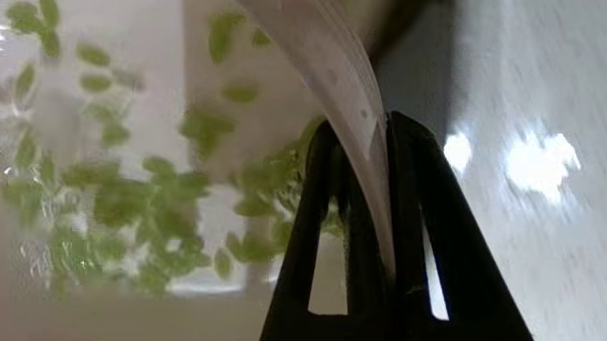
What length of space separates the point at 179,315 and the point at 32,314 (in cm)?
4.5

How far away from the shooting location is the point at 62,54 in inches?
6.88

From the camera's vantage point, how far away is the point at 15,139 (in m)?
0.187

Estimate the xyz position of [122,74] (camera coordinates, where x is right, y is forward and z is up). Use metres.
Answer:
(-0.052, 0.175, 0.028)

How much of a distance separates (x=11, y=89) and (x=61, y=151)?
0.075 ft

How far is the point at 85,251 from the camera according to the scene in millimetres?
196

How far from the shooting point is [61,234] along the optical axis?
195mm

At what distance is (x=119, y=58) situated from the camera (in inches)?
6.80

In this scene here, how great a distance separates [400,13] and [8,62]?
0.255 m

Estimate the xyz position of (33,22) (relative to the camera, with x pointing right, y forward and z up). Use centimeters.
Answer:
(-7.5, 16.9, 4.1)

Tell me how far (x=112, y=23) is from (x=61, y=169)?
52mm

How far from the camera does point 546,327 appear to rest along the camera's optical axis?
0.392 m

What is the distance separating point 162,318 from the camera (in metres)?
0.195

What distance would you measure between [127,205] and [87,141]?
0.023m

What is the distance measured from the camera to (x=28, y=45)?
0.174m

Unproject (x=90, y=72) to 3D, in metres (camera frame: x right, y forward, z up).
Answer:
(-0.062, 0.177, 0.028)

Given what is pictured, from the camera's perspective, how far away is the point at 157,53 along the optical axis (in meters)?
0.169
